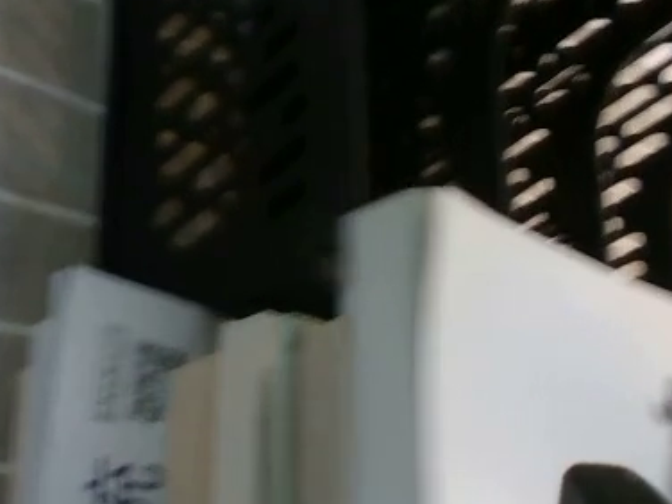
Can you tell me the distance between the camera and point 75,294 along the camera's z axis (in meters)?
0.274

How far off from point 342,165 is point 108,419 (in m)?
0.091

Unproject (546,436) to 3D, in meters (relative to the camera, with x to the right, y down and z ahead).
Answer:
(0.048, 0.042, 0.253)

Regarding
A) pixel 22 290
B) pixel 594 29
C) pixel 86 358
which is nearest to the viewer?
pixel 86 358

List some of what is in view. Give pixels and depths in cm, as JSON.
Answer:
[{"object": "book", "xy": [478, 367], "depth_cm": 23.6}, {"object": "stand", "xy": [260, 45], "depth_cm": 32.5}]

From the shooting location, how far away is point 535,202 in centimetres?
51.0

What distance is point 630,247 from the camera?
50.4cm

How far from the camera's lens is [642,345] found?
310mm

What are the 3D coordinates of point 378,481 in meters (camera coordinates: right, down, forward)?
(0.009, 0.047, 0.223)

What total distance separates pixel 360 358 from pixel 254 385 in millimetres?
40

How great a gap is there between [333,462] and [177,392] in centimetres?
6.7

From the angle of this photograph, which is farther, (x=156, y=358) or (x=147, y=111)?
(x=147, y=111)

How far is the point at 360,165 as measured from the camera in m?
0.287

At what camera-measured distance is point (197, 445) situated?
0.908 feet

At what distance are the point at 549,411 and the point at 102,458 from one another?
110 millimetres

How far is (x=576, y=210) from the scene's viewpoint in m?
0.502

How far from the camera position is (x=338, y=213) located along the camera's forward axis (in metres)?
0.284

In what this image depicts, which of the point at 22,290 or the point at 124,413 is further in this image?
the point at 22,290
